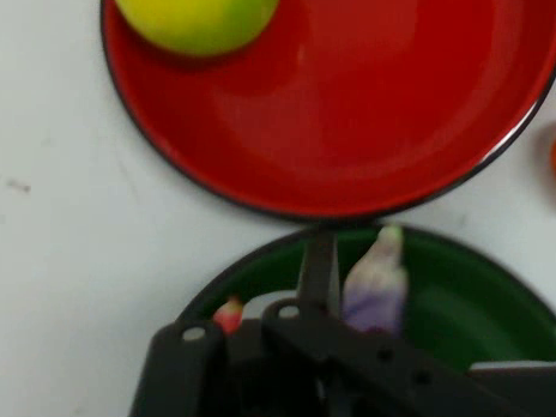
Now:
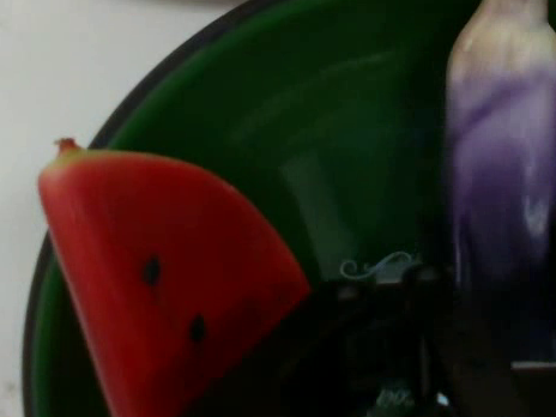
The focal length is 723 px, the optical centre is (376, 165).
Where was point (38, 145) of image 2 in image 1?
[161, 292]
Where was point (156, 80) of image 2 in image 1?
[238, 271]
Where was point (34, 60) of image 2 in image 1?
[168, 243]
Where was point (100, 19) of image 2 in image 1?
[210, 225]
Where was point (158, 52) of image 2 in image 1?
[239, 248]
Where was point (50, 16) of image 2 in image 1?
[183, 220]
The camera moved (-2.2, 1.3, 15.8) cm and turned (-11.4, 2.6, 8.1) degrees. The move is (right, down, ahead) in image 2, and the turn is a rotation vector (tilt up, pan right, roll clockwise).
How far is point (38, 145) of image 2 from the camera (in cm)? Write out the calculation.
Match in image 1: (161, 292)
Lens distortion: small
Corrected for the turn = (161, 292) rotated by (11.4, -2.6, -8.1) degrees = (139, 179)
Shift in x = 139 − 38 = 101 px
Pixels from centre = 139 − 376 = -237 px
Depth = (focal length × move right − pixels from centre × move ahead) ÷ shift = (723 × (-2.2) − (-237) × 15.8) ÷ 101 = (-1590.6 − (-3744.6)) ÷ 101 = 2154 ÷ 101 = 21.3 cm
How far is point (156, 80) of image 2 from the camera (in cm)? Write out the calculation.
Match in image 1: (238, 271)
Lens distortion: small
Corrected for the turn = (238, 271) rotated by (11.4, -2.6, -8.1) degrees = (212, 148)
Shift in y = 148 − 80 = 68 px
Pixels from centre = 148 − 165 = -17 px
Depth = (focal length × move down − pixels from centre × move ahead) ÷ shift = (723 × 1.3 − (-17) × 15.8) ÷ 68 = (939.9 − (-268.6)) ÷ 68 = 1208.5 ÷ 68 = 17.8 cm
